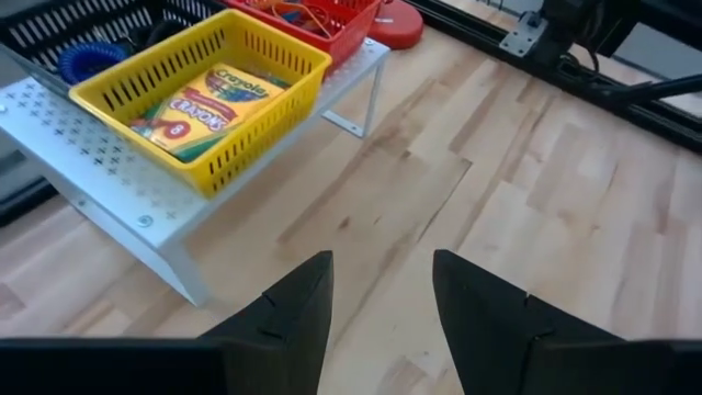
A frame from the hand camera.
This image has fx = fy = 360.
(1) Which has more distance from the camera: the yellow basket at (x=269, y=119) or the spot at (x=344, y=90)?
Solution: Probably the spot at (x=344, y=90).
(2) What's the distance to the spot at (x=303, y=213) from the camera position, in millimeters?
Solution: The spot at (x=303, y=213) sits about 427 millimeters away.
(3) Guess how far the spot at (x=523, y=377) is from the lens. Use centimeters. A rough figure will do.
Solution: 6 centimeters from the camera.
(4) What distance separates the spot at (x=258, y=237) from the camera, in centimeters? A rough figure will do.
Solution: It's roughly 40 centimeters from the lens.
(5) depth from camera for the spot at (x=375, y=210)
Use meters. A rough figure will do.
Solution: Depth: 0.44 meters.
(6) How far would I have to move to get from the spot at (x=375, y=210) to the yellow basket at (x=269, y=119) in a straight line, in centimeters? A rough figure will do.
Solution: They're about 22 centimeters apart.
